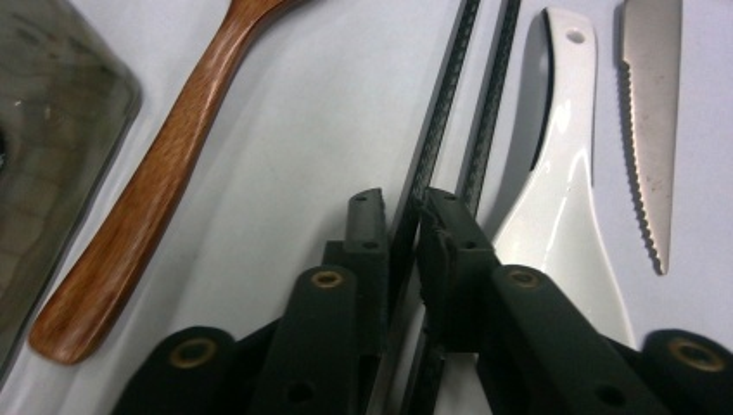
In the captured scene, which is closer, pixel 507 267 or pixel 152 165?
pixel 507 267

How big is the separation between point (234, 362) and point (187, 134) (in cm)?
7.5

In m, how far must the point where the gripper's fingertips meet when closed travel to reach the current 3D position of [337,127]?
0.038

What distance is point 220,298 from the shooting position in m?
0.104

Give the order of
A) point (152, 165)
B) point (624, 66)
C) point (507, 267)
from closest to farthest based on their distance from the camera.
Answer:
point (507, 267) → point (152, 165) → point (624, 66)

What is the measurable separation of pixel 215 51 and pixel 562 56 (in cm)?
10.6

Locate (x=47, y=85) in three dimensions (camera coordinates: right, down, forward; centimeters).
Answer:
(-7.0, -2.7, 8.2)

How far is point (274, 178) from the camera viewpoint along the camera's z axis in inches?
4.44

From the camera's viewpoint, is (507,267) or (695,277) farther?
(695,277)

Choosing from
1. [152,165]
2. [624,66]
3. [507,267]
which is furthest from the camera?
[624,66]

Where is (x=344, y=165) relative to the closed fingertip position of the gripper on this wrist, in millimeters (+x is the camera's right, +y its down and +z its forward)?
(-16, -21, 2)

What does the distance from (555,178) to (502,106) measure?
3.2cm

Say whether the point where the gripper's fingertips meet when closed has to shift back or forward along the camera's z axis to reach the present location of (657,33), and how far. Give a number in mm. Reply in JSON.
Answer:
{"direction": "forward", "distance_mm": 18}

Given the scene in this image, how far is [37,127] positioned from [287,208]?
0.060m

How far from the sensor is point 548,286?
6.8 cm

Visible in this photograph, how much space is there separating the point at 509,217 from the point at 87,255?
11.4cm

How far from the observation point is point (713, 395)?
0.050 meters

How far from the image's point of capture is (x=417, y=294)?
9.3 centimetres

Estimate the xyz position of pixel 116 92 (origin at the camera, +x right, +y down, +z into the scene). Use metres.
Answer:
(-0.070, -0.032, 0.103)

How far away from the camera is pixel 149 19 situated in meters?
0.123

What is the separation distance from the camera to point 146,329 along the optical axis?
0.331 ft

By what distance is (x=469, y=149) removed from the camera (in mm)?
119

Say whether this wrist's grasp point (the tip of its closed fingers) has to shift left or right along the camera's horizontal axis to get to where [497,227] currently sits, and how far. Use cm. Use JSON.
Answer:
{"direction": "right", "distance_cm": 3.0}

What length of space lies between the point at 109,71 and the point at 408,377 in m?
0.110

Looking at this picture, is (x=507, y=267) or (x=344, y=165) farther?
(x=344, y=165)

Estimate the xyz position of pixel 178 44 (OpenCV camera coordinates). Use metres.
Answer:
(-0.061, -0.054, 0.122)

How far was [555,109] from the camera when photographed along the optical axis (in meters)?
0.111
